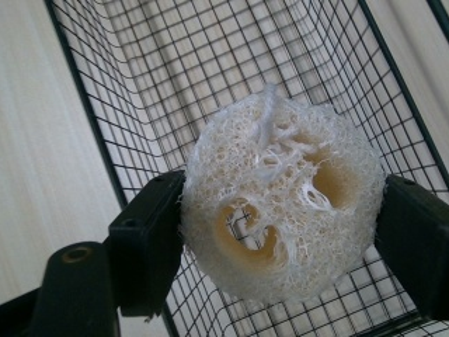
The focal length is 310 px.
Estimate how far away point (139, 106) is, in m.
0.232
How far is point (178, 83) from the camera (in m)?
0.231
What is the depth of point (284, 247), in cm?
7.5
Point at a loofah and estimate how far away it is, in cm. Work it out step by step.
Position in the image: (285, 167)
Edges: (243, 298), (315, 107)
Size in pixels = sqrt((315 - 243)**2 + (298 - 107)**2) = 204 px
Real size ~ 5.2 cm
Distance from the camera = focal length * real size / size in pixels = 310 * 5.2 / 204 = 7.9 cm
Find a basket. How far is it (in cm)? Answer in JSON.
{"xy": [170, 59], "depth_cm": 23.3}
